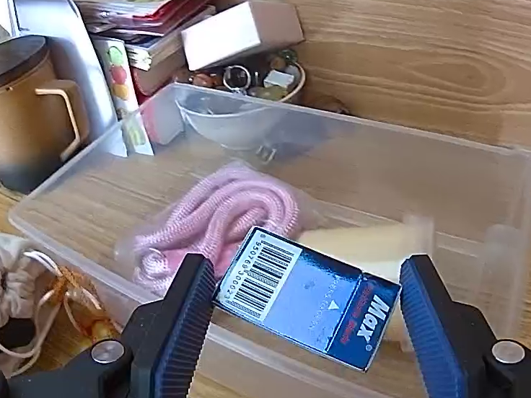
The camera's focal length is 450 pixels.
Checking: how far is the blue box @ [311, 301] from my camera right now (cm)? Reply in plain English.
11.6 centimeters or so.

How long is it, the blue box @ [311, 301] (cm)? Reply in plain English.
About 4.6 centimeters, I think.

